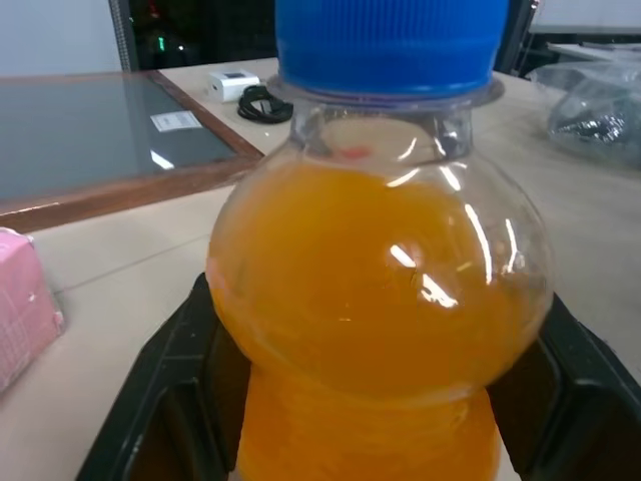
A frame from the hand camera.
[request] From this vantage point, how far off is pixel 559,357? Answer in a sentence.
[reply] It's roughly 6.3 cm from the lens.
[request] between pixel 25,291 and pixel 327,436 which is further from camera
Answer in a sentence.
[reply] Pixel 25,291 lies farther out.
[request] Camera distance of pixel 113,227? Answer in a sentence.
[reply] I'd estimate 25.5 cm.
